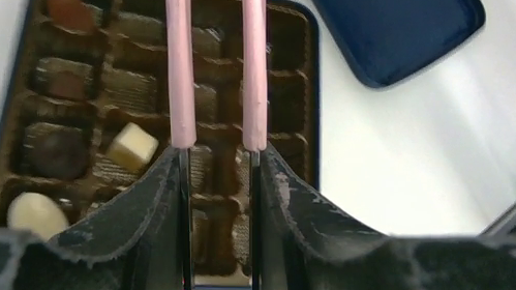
Distance from the jaw tips to the tray near (x=112, y=55) along the approach axis?
[1] 4.2 inches [2] 1.9 inches [3] 9.3 inches [4] 0.9 inches
Answer: 1
I need to line up with the tray near (x=112, y=55). How far sideways?
[1] left: 2.6 inches [2] right: 2.6 inches
Answer: 1
Quick one: lateral offset from the jaws to the round brown chocolate near (x=60, y=153)?
[1] left: 3.6 inches [2] right: 3.6 inches
Answer: 1
